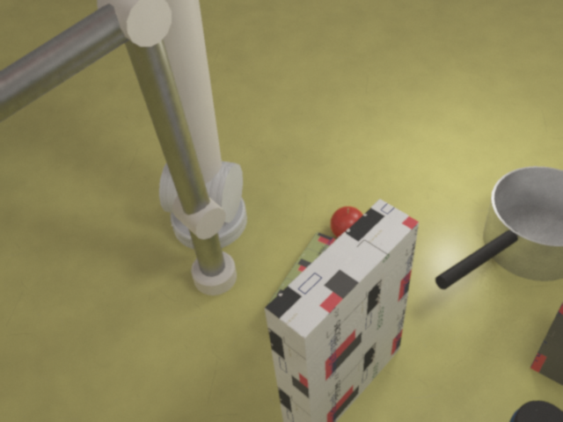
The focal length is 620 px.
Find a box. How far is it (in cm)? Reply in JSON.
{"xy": [342, 316], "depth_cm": 67.8}
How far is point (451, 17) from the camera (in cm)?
151.9
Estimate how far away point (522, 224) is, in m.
1.07
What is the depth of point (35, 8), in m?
1.69
